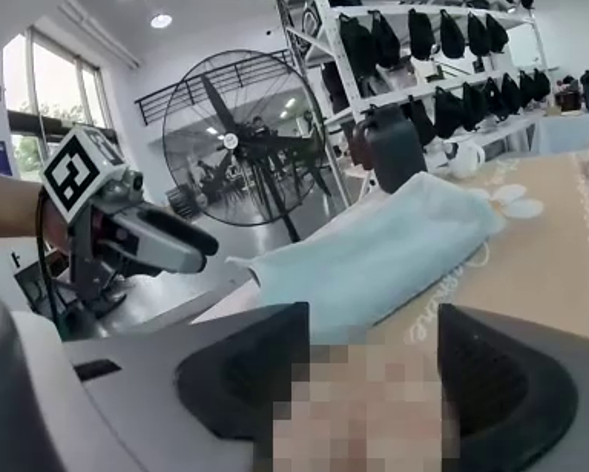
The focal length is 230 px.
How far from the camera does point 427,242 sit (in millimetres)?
258

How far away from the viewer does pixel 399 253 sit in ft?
0.881

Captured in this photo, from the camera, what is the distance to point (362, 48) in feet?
2.263

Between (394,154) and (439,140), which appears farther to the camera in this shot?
(439,140)

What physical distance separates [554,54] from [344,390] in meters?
5.987

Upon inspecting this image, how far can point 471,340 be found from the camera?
0.196 feet

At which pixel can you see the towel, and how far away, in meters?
(387, 239), 0.303 meters

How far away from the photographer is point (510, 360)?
0.138ft

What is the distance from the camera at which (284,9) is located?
1.097 meters

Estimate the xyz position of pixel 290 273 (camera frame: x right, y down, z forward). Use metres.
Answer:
(-0.006, 0.048, 0.308)

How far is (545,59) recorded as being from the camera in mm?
791

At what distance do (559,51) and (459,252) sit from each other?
18.982 feet

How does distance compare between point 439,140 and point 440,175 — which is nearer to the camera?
point 440,175

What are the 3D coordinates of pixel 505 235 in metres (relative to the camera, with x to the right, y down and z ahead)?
(0.271, 0.012, 0.223)

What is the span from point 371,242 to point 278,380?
0.253 metres

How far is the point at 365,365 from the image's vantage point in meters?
0.201

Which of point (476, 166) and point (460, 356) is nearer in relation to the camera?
point (460, 356)

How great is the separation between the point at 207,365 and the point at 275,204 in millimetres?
1096
